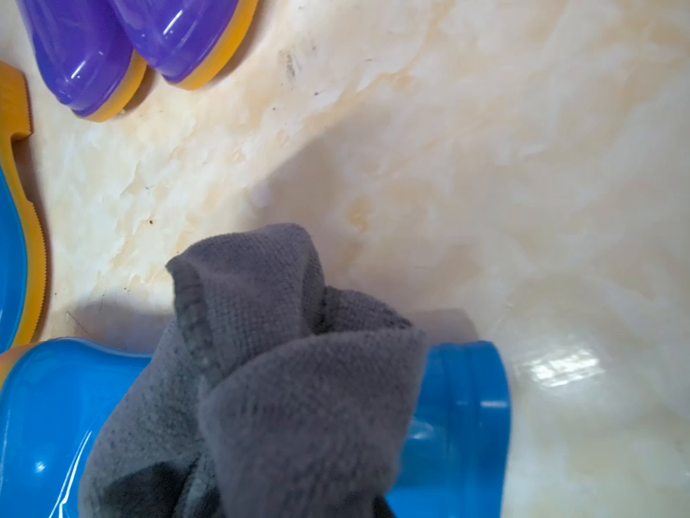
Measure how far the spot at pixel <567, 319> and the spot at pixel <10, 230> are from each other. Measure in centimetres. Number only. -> 33.6
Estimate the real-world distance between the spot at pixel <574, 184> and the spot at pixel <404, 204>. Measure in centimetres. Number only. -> 6.1
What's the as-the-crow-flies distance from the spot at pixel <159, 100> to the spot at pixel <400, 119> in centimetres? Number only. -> 15.4
